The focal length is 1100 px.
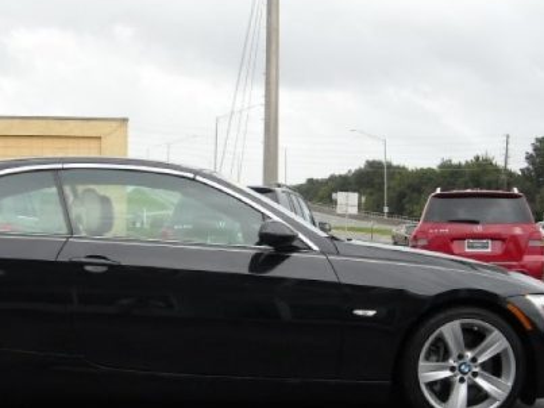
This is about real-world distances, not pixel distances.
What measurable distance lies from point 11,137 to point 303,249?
3422cm

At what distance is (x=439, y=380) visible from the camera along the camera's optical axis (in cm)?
599

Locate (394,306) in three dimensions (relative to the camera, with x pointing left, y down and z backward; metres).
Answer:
(-0.66, 0.55, -5.94)

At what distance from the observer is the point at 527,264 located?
1403 cm

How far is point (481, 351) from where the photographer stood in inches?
237

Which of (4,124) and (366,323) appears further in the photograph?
(4,124)

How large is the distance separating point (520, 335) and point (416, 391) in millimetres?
674

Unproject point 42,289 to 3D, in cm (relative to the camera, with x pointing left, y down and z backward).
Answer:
(122, 45, -576)

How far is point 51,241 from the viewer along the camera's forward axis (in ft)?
19.3

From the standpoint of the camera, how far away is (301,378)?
583 cm

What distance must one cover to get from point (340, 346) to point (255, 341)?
1.50 ft

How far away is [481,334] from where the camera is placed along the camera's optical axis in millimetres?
6068

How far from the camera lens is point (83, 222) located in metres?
5.99

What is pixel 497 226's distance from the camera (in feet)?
46.7

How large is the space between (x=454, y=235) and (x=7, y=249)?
9.18 metres

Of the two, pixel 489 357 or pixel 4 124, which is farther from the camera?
pixel 4 124

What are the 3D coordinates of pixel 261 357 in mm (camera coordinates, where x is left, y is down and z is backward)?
(56, 811, -5808)

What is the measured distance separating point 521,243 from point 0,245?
939 centimetres

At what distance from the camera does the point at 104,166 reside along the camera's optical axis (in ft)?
20.0

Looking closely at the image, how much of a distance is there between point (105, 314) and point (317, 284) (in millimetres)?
1140

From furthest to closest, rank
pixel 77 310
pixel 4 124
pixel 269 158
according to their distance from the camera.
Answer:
pixel 4 124
pixel 269 158
pixel 77 310

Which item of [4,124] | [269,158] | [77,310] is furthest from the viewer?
[4,124]
